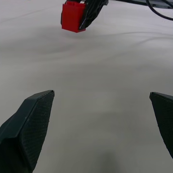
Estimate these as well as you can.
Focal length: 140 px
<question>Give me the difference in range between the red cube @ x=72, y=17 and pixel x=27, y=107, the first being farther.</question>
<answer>0.179 metres</answer>
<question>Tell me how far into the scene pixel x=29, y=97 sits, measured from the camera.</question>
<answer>0.081 metres</answer>
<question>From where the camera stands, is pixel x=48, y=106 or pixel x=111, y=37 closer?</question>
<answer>pixel x=48, y=106</answer>
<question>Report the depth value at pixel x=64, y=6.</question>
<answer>0.243 metres</answer>
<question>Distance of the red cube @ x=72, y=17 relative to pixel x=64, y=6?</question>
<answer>0.021 metres</answer>
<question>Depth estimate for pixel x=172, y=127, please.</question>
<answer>0.074 metres</answer>
